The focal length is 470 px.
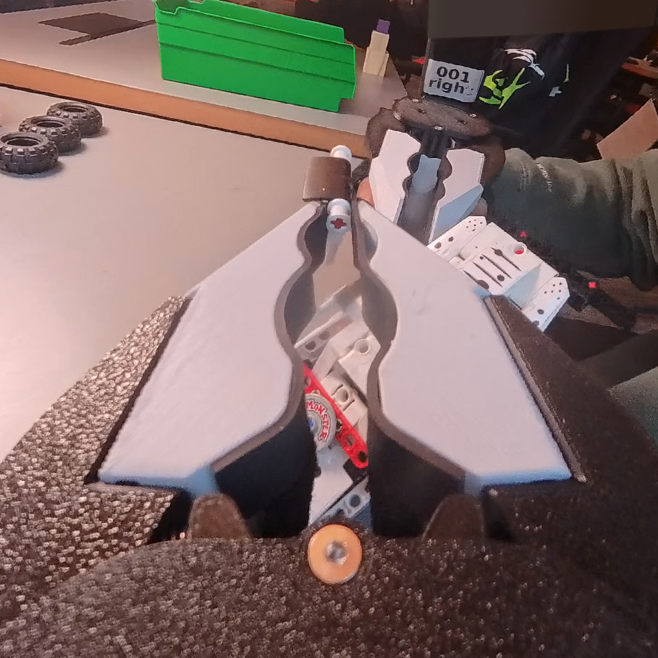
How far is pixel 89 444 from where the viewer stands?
73mm

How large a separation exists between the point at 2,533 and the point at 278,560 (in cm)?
3.5

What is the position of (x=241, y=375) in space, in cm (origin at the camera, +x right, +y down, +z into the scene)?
(-1.5, 0.7, 8.2)

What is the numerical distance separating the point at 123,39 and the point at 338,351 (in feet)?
2.936

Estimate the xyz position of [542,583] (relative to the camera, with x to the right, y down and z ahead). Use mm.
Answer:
(23, 26, 54)

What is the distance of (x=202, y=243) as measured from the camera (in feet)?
1.341

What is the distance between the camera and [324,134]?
625 millimetres

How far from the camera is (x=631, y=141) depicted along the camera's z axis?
8.205 feet

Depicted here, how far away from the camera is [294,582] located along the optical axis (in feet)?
0.180

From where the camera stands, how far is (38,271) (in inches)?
13.55

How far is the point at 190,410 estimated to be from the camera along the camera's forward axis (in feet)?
0.252

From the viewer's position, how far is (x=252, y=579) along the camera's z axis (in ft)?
0.181

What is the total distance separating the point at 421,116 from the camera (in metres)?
0.302

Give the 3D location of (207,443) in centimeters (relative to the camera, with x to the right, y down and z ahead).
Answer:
(-1.7, 1.5, 7.2)
